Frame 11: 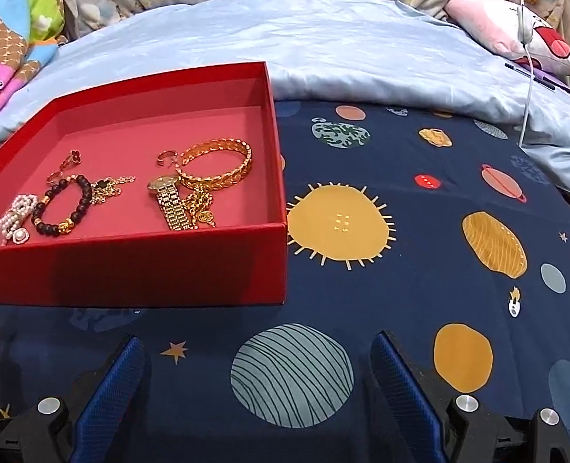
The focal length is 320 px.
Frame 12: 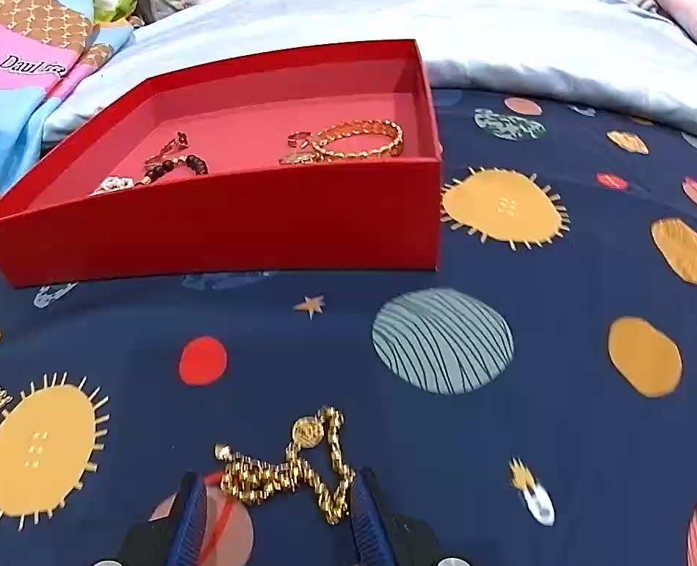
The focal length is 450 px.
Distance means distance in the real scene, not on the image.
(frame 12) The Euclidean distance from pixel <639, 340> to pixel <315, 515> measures 0.137 meters.
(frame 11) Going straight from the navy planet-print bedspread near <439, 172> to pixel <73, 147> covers 0.345 meters.
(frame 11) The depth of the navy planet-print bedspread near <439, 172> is 0.239 meters.
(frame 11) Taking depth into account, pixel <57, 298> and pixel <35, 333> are 0.026 meters apart.
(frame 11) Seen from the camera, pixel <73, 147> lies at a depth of 0.277 meters.
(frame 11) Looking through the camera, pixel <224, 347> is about 0.133 meters away.
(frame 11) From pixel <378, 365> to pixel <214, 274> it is 0.074 meters.
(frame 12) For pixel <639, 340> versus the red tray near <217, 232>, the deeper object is the red tray near <217, 232>.
